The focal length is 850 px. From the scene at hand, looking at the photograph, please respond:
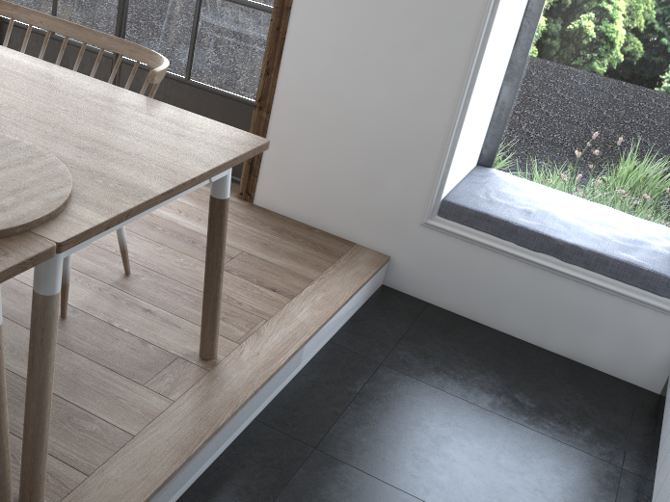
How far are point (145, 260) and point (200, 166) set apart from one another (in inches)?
44.5

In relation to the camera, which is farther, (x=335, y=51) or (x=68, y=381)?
(x=335, y=51)

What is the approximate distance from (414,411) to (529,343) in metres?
0.83

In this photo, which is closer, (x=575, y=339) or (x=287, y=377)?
(x=287, y=377)

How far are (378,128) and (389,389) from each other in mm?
1105

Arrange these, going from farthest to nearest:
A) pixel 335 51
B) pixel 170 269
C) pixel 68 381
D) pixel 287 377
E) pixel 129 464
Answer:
pixel 335 51, pixel 170 269, pixel 287 377, pixel 68 381, pixel 129 464

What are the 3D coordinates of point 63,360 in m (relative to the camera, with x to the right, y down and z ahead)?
(-0.82, 0.33, 2.54)

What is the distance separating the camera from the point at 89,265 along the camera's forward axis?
121 inches

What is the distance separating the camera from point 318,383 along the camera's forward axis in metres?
2.98

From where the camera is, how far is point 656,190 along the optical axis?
149 inches

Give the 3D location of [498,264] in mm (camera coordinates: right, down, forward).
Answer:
(661, 54, 3528)

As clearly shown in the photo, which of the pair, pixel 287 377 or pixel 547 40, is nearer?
pixel 287 377

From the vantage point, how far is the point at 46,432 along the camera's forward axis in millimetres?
1943

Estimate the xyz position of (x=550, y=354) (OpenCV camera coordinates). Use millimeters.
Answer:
(869, 416, 3543)

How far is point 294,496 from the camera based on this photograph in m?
2.46

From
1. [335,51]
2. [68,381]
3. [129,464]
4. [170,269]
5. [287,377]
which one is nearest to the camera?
[129,464]

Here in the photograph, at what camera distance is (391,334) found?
340cm

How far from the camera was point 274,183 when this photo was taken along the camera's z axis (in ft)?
12.5

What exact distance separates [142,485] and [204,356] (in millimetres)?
614

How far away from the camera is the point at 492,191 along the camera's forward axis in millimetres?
3717

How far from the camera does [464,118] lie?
339 centimetres

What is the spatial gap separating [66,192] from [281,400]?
4.19ft

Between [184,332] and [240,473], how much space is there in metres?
0.55
